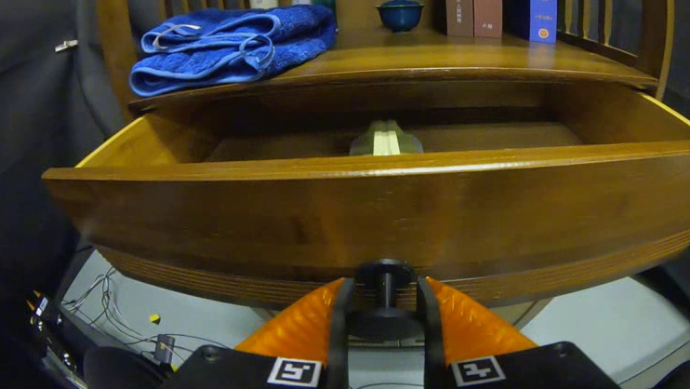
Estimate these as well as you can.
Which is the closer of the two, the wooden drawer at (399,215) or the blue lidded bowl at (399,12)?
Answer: That would be the wooden drawer.
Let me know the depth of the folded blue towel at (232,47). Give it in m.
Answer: It's 0.208 m away.
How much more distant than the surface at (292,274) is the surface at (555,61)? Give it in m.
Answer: 0.033 m behind.
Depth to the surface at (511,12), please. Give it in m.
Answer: 0.311 m from the camera.
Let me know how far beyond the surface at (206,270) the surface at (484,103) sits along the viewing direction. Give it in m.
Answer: It's 0.179 m farther away.
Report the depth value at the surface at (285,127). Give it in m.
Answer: That's 0.384 m.
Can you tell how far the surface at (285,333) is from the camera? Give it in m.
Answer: It's about 0.097 m away.
